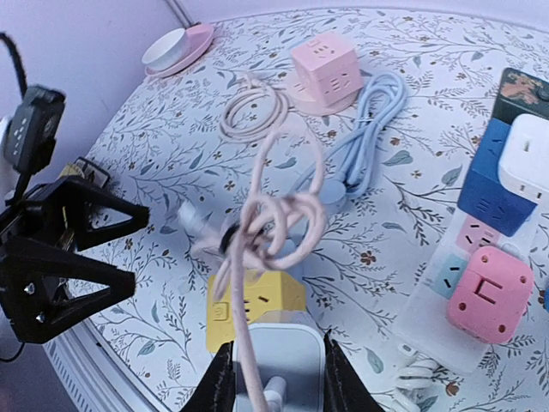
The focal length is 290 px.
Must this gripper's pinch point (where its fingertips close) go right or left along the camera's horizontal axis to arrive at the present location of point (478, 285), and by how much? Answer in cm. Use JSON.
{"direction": "right", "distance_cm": 14.6}

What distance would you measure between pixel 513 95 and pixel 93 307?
0.34m

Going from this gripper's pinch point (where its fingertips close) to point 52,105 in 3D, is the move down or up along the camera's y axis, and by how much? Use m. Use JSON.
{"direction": "up", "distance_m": 0.113}

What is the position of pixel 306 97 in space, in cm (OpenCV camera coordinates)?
(3.8, -13.3, 34.8)

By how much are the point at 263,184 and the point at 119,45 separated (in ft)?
2.08

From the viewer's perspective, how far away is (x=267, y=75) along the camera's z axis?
0.46 metres

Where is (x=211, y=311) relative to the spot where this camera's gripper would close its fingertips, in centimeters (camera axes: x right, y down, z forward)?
(-4.7, 2.4, 10.3)

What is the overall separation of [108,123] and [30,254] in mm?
696

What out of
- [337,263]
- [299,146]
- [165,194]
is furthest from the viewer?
[165,194]

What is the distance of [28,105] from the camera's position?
4.80 inches

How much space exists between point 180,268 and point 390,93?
0.33 metres

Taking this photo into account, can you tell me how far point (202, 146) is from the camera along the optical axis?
424mm

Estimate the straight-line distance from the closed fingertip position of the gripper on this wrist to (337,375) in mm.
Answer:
29

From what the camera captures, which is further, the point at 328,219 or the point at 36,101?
the point at 328,219

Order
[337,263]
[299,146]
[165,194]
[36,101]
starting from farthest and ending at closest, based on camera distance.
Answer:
[165,194] → [299,146] → [337,263] → [36,101]

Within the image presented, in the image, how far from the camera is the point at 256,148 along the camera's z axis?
0.38 metres

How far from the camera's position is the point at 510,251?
182 mm

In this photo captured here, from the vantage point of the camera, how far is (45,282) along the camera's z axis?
13.2 cm

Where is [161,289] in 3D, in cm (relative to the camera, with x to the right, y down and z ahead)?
(-13.9, 10.4, 32.9)

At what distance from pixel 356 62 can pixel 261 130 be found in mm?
158

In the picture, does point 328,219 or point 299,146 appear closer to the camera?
point 328,219

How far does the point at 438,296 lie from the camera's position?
0.19m

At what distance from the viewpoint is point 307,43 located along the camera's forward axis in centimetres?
30.6

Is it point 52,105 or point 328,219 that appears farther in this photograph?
point 328,219

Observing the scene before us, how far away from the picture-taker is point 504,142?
0.545ft

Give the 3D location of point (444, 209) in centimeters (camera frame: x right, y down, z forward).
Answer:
(16.3, 0.5, 25.0)

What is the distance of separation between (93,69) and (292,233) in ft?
2.21
